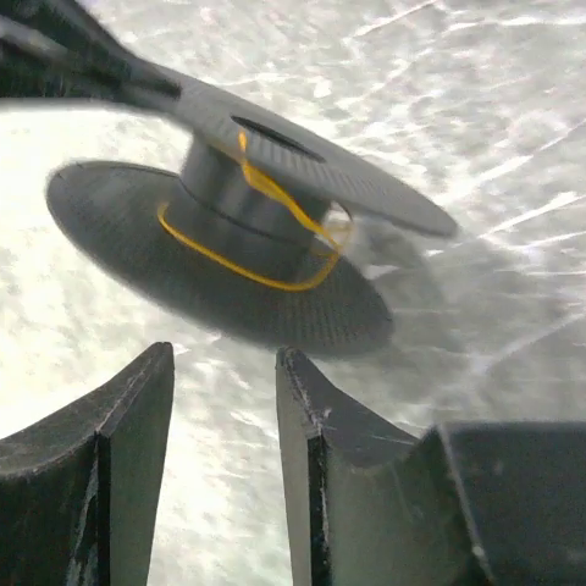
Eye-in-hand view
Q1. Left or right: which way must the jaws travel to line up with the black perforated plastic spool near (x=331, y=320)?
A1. right

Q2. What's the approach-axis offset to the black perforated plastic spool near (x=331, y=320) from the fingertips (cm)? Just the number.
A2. 8

